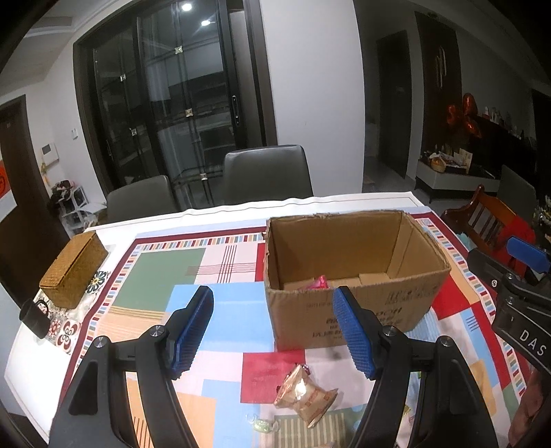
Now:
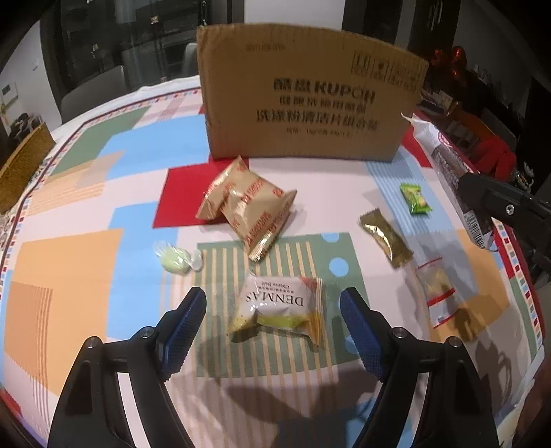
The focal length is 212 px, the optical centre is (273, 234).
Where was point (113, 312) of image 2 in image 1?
out of view
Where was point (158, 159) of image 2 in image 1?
[231, 338]
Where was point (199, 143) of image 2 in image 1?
[263, 328]
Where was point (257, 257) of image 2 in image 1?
[312, 425]
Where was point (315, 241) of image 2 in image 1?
[346, 412]
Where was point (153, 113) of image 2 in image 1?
[210, 266]
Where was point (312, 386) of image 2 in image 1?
out of view
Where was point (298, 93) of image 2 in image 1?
hidden
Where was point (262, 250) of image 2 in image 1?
[315, 422]
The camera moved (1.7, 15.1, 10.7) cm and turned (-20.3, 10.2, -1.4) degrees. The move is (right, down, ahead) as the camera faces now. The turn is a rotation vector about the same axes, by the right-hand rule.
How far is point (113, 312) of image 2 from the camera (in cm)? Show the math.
Same point in image 1: out of view, so can't triangulate
Estimated depth ~ 13.2 cm
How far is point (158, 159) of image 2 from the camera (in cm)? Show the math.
Same point in image 1: (231, 338)
Lens distortion: too large to triangulate
Estimated depth ~ 23.6 cm
